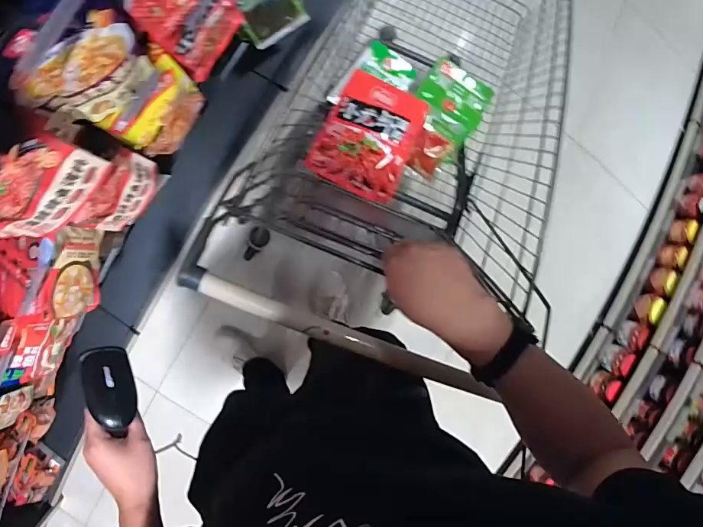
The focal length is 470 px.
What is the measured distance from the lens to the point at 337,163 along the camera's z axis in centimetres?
103.9

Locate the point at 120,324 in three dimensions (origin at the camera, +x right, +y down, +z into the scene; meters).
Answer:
(-0.728, 0.197, 1.351)

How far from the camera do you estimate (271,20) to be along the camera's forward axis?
1.08 meters

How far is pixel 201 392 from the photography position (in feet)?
4.84

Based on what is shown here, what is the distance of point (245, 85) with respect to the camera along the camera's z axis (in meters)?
1.34

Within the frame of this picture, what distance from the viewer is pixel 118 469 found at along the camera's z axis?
0.45 m

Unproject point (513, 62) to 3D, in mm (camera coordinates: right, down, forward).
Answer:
(393, -477, 1000)

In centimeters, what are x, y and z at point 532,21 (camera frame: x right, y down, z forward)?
(43.6, -56.5, 94.3)

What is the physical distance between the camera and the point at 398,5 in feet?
3.39

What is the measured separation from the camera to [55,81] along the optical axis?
506mm

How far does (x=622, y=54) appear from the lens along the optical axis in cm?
164.3

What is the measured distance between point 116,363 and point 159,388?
108.5cm

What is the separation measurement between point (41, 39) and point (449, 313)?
504 mm

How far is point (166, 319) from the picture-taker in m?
1.41
